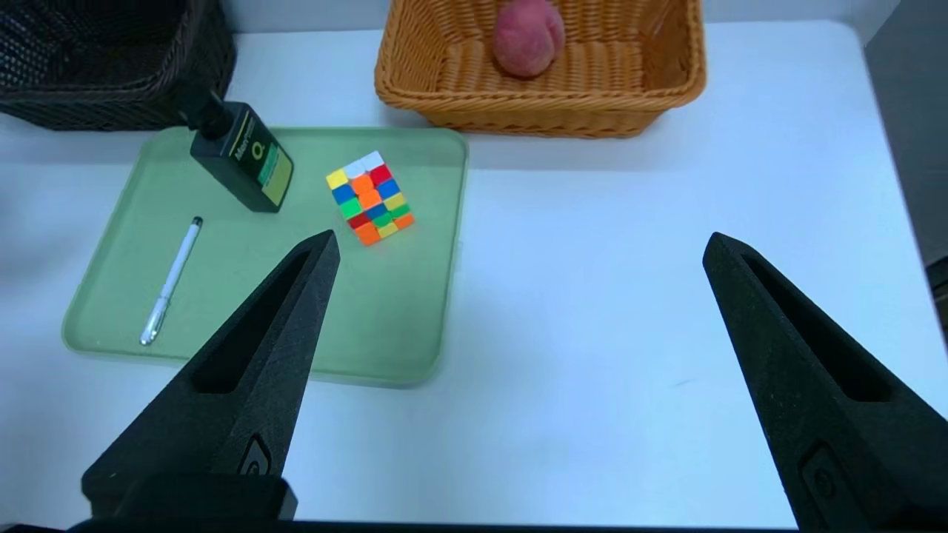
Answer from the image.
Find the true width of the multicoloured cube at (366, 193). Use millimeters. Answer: 54 millimeters.
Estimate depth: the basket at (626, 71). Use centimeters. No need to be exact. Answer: 51 centimeters.
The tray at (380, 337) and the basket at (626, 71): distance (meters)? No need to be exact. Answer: 0.38 meters.
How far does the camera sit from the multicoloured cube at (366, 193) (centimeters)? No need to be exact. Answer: 43 centimeters.
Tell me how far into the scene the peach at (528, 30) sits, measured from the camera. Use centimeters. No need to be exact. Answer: 46 centimeters.
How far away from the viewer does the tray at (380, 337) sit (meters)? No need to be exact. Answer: 0.43 meters.
